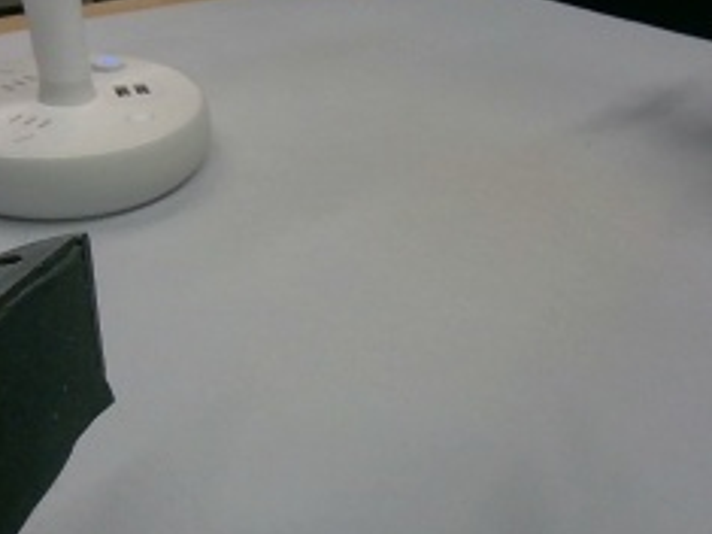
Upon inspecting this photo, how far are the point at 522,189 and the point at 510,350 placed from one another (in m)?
0.117

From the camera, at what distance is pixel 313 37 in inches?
18.55

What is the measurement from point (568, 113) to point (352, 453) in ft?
0.956

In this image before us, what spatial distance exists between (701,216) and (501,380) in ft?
0.541

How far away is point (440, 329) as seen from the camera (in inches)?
8.98

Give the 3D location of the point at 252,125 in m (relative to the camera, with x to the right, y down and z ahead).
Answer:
(-0.054, -0.074, 0.342)

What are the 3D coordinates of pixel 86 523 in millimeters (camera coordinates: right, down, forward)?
(-64, 61, 160)

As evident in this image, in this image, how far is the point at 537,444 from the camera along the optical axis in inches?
7.56

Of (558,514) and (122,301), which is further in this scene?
(122,301)

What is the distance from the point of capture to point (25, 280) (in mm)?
77

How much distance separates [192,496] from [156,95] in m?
0.190

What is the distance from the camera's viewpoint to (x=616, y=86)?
1.471 feet

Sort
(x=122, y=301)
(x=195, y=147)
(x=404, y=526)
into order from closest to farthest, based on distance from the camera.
(x=404, y=526), (x=122, y=301), (x=195, y=147)

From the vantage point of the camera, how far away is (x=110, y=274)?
0.771 ft

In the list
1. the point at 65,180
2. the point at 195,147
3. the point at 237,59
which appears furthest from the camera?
the point at 237,59

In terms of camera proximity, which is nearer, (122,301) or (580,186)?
(122,301)

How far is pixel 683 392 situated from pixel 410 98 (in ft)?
0.790

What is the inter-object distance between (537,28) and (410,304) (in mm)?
400

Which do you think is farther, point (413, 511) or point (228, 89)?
point (228, 89)

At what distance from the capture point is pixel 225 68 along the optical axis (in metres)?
0.404

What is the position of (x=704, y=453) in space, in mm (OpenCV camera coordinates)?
(103, 55, 195)

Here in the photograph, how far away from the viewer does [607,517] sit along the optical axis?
175 mm

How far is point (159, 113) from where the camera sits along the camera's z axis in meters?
0.279
